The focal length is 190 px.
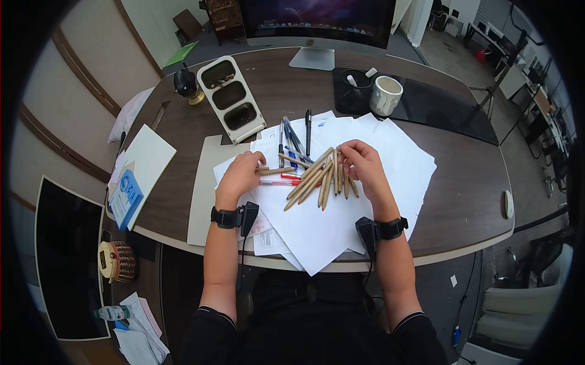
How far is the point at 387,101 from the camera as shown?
428 millimetres

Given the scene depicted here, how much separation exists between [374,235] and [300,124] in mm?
335

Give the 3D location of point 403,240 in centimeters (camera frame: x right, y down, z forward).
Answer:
(20.7, 10.9, 30.9)

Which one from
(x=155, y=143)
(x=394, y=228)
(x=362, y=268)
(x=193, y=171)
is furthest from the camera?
(x=155, y=143)

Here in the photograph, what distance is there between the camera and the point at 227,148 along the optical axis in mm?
493

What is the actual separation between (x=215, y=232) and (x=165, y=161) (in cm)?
37.4

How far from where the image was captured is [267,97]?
56.7 centimetres

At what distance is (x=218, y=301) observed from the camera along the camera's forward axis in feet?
0.887

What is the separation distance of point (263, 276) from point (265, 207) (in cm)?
27.3

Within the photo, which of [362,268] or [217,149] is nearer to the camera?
[362,268]

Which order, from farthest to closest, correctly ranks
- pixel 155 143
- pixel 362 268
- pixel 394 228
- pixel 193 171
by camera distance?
pixel 155 143, pixel 193 171, pixel 362 268, pixel 394 228

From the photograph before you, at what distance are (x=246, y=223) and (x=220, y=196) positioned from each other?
0.249 ft

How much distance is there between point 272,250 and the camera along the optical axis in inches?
15.16

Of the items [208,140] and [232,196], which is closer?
[232,196]

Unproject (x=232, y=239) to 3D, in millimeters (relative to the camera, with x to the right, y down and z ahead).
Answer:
(-127, 109, 345)

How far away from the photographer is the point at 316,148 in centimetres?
45.9

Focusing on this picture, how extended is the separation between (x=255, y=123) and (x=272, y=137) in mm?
59

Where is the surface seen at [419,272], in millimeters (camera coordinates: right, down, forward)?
(888, 632, 1029)

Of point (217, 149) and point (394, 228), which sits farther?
point (217, 149)

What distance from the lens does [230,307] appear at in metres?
0.277

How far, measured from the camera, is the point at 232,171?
1.150 ft

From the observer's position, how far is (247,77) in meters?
0.618

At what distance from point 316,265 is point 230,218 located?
0.196 m
